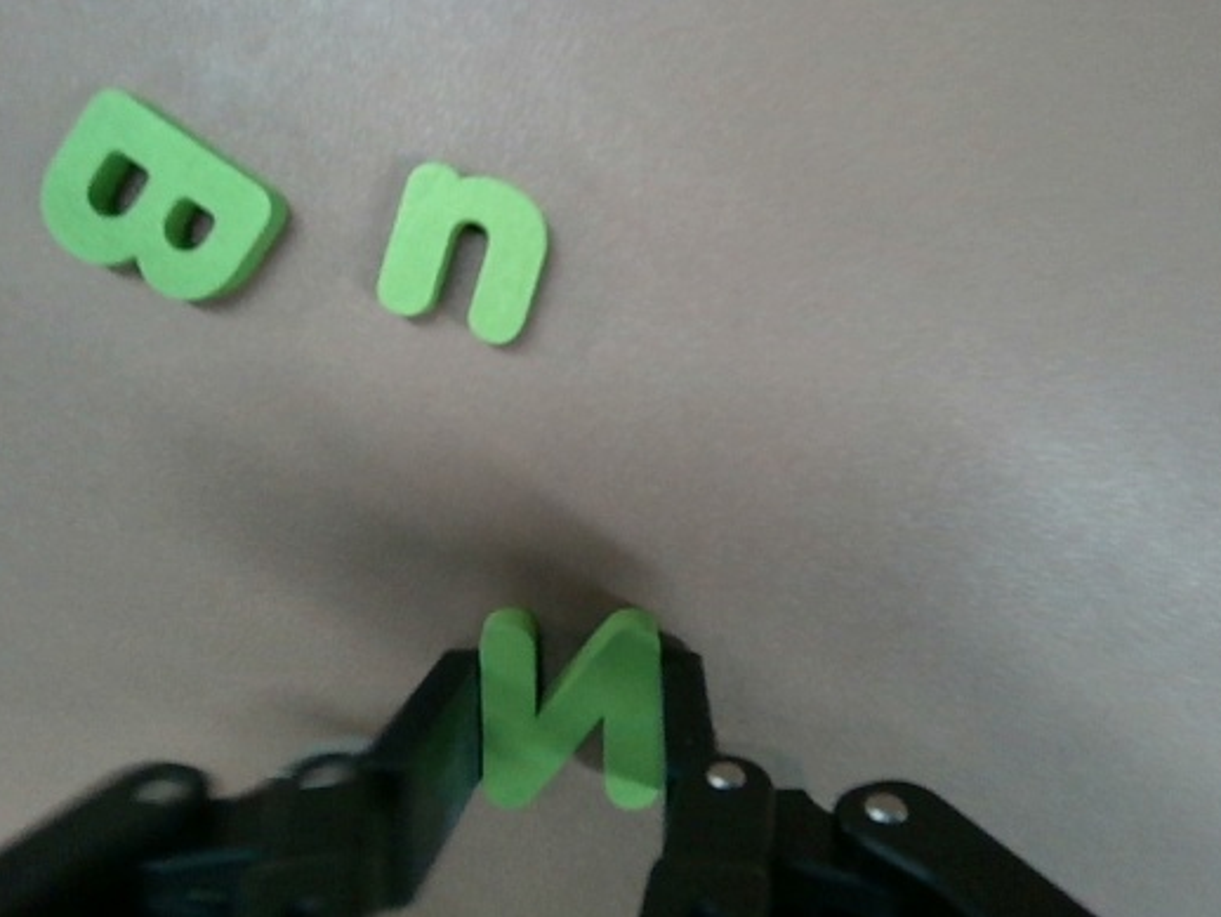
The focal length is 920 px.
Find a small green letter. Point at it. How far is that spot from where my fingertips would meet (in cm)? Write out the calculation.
Where the fingertips would meet: pixel (565, 730), depth ≈ 16.4 cm
Small green letter: pixel (121, 137), depth ≈ 13.5 cm
Forward = object depth − fingertip depth = 13.5 − 16.4 = -2.9 cm
Right of the fingertips ≈ -6.4 cm
Down from the fingertips ≈ -9.9 cm
Straight-line distance = √(forward² + right² + down²) = √((-2.9)² + (-6.4)² + (-9.9)²) = 12.1 cm
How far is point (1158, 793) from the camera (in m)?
0.166
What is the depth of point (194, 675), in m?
0.152
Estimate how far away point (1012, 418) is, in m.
0.156
